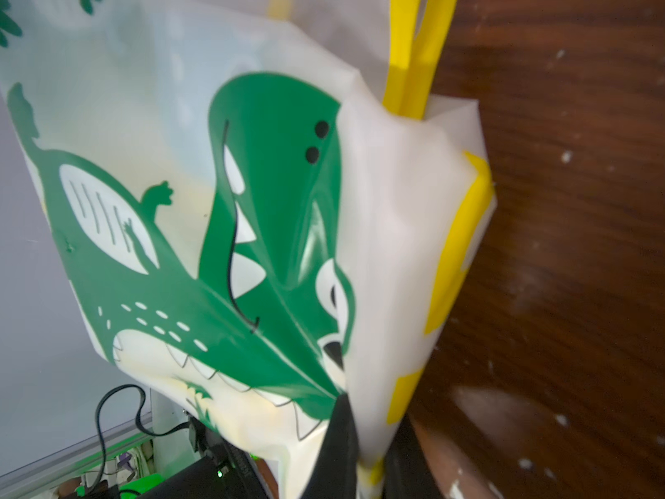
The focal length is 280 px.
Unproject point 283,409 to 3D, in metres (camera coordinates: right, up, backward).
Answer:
(-0.018, -0.057, -0.109)

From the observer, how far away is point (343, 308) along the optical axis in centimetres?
6.6

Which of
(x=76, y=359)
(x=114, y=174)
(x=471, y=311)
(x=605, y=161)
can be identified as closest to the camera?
(x=605, y=161)

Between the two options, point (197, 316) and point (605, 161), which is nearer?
point (605, 161)

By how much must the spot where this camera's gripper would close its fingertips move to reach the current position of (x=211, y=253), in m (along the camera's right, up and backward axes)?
(-0.053, 0.050, -0.006)

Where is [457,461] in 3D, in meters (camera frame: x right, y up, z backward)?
(0.042, -0.065, -0.090)

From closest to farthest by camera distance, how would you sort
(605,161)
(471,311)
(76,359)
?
(605,161), (471,311), (76,359)

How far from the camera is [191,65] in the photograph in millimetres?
81

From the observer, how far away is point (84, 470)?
0.486 metres

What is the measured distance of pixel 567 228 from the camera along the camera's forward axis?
0.063 m

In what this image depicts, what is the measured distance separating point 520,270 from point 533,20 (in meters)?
0.057

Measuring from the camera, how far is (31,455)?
0.487m

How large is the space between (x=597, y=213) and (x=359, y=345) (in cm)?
6.0

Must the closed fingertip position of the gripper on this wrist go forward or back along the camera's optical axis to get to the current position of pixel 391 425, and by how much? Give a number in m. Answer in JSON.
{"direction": "back", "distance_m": 0.022}

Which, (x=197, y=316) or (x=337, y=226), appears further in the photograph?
(x=197, y=316)

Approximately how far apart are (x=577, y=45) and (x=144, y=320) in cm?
18.0

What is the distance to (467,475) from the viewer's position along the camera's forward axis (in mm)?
87

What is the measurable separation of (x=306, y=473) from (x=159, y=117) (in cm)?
12.2

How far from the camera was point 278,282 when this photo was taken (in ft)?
0.289

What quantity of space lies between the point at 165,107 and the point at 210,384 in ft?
0.340

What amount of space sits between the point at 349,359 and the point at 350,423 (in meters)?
0.022

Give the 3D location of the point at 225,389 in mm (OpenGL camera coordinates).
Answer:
(-45, -56, -123)

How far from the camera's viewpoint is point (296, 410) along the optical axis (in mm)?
105

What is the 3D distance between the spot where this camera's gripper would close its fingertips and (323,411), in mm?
15

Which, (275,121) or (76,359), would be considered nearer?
(275,121)

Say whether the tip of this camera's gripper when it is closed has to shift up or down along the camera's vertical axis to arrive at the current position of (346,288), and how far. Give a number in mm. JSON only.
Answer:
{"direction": "up", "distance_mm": 43}

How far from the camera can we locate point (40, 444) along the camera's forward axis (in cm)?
48.7
